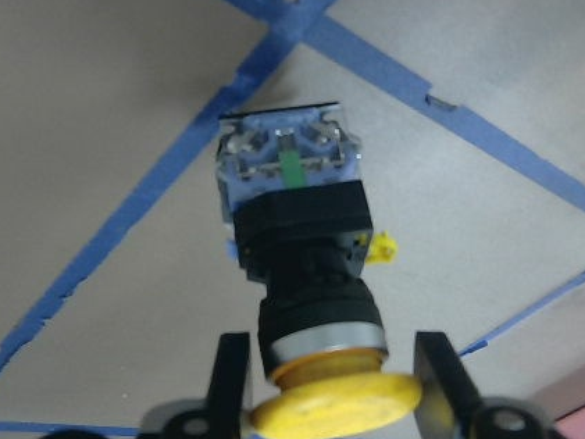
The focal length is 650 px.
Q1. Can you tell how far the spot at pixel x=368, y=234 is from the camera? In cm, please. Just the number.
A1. 16

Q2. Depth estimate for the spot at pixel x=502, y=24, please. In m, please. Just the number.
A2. 0.19

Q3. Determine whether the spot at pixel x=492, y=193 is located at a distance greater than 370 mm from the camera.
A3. no

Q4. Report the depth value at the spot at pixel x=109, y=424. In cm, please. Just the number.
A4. 35

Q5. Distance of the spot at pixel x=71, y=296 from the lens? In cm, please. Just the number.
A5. 25

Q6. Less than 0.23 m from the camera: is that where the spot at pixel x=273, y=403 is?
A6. yes

